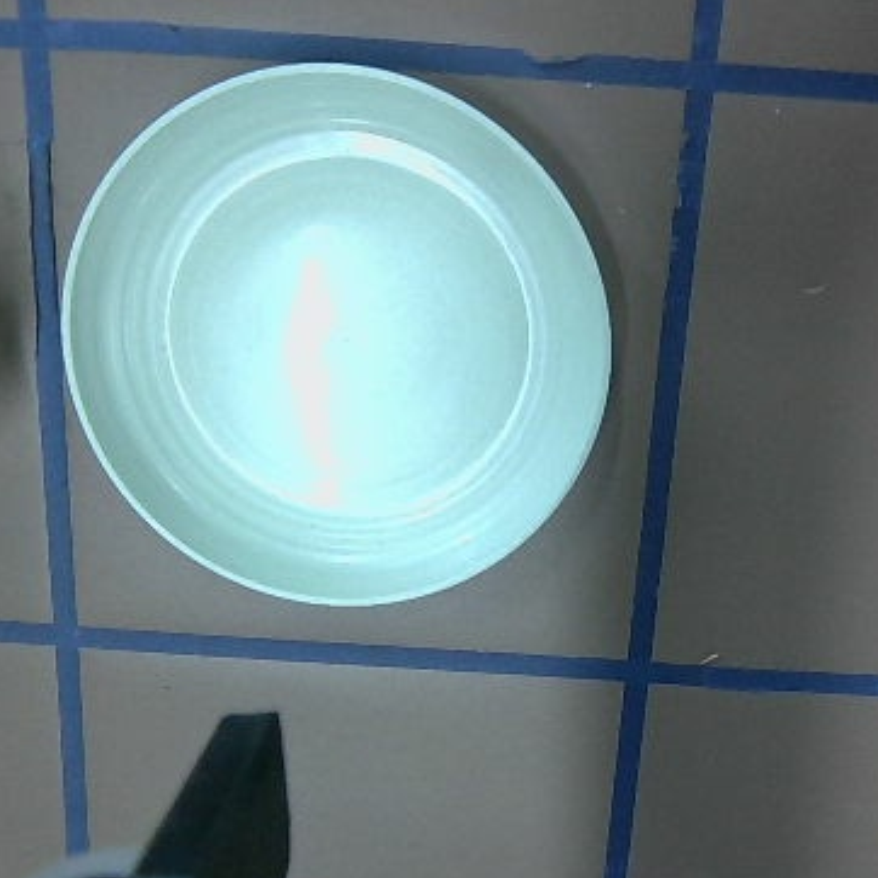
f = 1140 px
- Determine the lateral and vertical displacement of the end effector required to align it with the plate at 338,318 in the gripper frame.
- 94 mm to the left, 34 mm up
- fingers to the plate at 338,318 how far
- 293 mm
